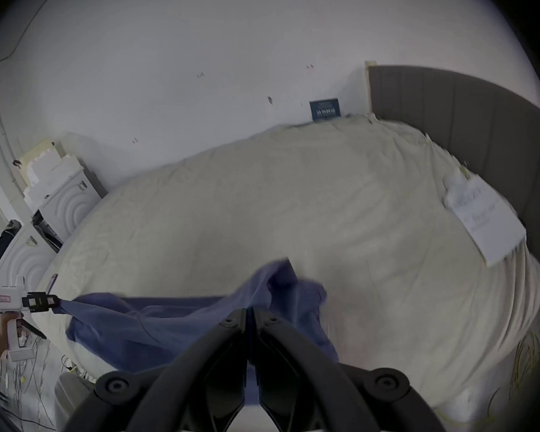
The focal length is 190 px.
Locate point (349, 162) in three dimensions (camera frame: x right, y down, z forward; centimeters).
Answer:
(23.3, -15.8, 50.3)

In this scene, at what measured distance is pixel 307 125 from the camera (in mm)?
951

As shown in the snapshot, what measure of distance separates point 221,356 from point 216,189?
22.25 inches

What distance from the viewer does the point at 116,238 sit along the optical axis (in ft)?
1.742

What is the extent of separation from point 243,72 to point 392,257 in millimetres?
1119

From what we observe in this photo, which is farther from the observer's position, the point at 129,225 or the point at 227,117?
the point at 227,117

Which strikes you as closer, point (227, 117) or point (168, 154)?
point (227, 117)

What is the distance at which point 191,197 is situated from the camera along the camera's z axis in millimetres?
587

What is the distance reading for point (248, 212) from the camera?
1.469ft

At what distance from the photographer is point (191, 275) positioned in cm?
34.0

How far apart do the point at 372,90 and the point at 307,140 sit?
1.875 ft

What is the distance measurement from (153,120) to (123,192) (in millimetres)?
524

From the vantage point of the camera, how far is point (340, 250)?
309mm

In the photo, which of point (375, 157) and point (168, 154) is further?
point (168, 154)

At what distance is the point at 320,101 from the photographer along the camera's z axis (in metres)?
0.966

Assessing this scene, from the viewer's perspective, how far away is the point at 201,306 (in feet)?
0.934

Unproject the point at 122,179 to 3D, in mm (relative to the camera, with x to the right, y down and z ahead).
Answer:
(-1250, -336, 1249)
